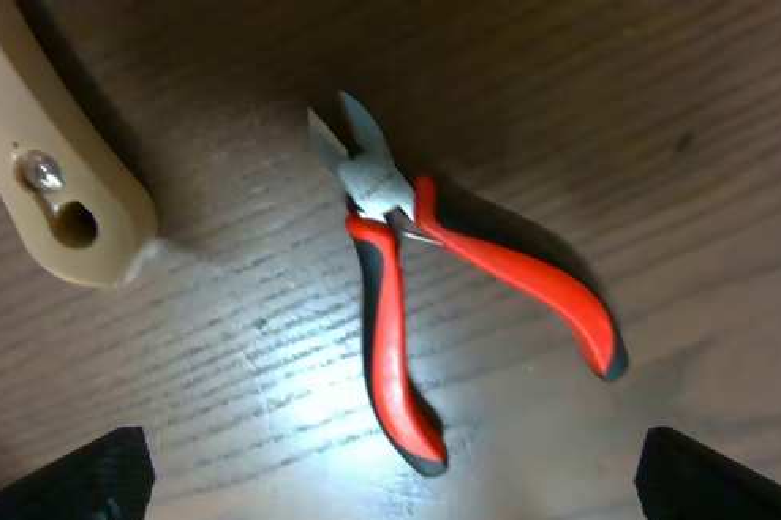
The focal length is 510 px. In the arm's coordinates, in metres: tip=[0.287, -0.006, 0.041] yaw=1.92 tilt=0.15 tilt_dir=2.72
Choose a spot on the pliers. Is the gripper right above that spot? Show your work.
Pliers: pixel (383, 195)
Spot straight below the gripper: (374, 359)
Offset right in the picture ≈ 0.002 m
Offset up in the picture ≈ 0.044 m
Picture right, in the arm's axes = (cos(yaw), sin(yaw)) = (cos(1.92), sin(1.92)) = (-0.342, 0.940)
Picture up, in the arm's axes = (-sin(yaw), cos(yaw)) = (-0.940, -0.342)
Move = offset right × picture right + offset up × picture up = 0.002 × (-0.342, 0.940) + 0.044 × (-0.940, -0.342) = (-0.042, -0.013) m
Goal = tip + move = (0.287, -0.006) + (-0.042, -0.013) = (0.245, -0.019) m
Length of the move = √((-0.042)² + (-0.013)²) = 0.044 m
Lined up (within 0.02 m)? 0.044 ≥ 0.02, so no
